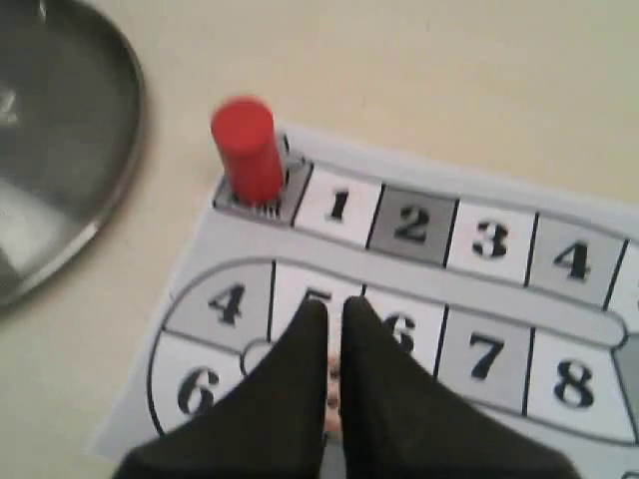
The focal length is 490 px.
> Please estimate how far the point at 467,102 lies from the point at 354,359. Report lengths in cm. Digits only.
28.4
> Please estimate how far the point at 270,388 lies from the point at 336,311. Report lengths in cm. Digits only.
20.1
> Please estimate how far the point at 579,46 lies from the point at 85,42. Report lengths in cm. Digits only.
35.5
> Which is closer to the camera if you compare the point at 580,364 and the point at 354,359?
point at 354,359
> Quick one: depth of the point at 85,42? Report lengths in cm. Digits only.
35.8
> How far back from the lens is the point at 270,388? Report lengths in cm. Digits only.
7.5
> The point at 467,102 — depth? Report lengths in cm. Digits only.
33.6
